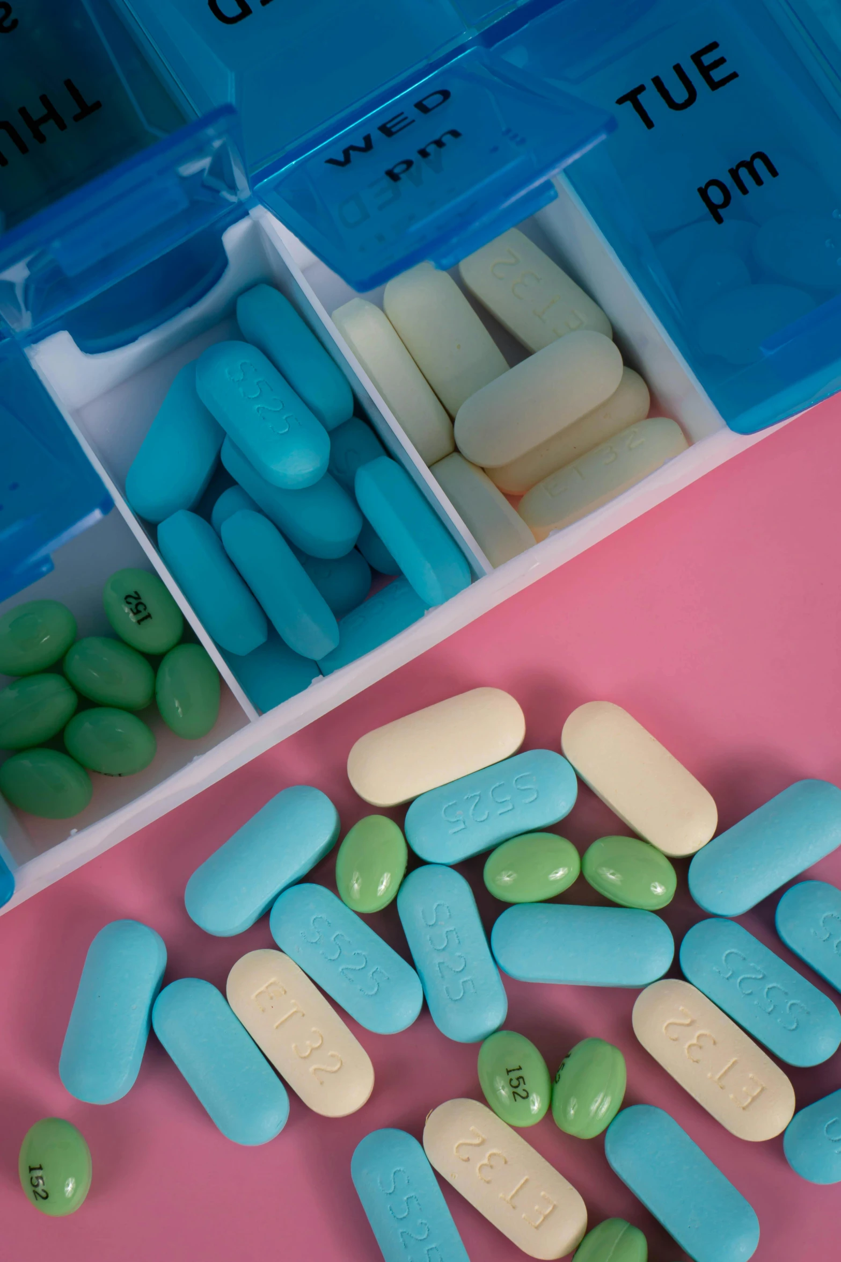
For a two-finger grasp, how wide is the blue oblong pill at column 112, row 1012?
To grasp the blue oblong pill at column 112, row 1012, the gripper must open about 8 millimeters.

